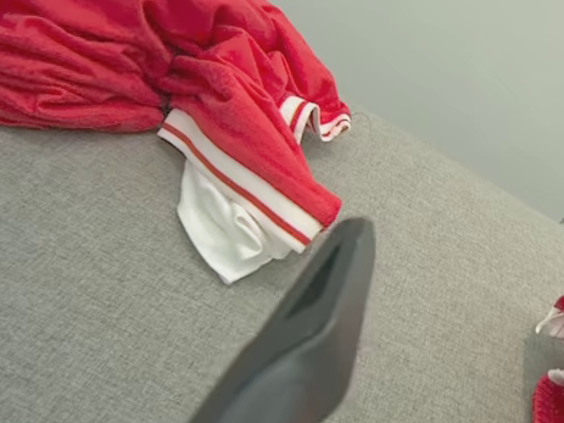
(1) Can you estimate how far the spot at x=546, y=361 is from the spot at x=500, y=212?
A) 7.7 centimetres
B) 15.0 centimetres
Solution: B)
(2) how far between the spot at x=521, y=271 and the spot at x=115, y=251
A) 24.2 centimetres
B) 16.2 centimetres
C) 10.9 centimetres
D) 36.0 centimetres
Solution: A)
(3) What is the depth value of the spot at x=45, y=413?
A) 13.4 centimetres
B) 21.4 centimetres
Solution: B)
